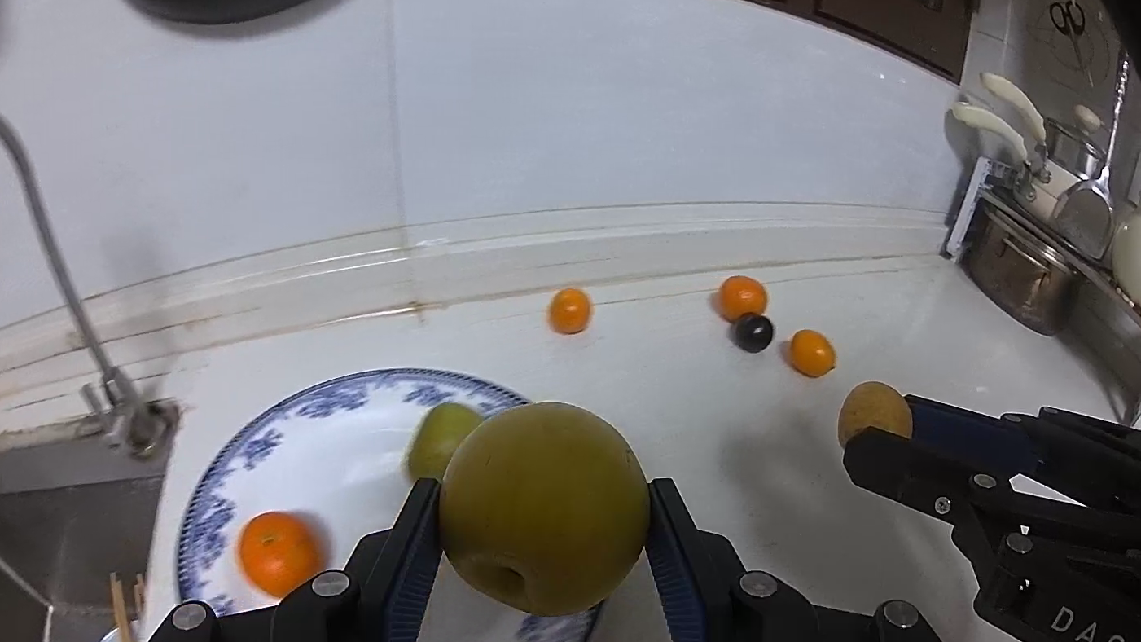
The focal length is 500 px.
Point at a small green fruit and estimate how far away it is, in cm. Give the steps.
Location: (438, 436)
Edges: (410, 478), (463, 405)
Span in pixels = √((463 − 410)² + (478 − 405)²) = 90 px
Actual span ≈ 4.3 cm
Depth = focal length × actual span / span in pixels = 500 × 4.3 / 90 = 23.9 cm
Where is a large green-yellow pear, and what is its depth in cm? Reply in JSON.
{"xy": [544, 507], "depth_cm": 9.7}
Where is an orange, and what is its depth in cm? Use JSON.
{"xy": [279, 551], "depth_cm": 18.2}
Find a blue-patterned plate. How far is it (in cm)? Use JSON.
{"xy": [304, 427], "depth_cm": 26.7}
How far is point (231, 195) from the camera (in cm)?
28.6
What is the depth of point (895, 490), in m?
0.119
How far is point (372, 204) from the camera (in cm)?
32.8
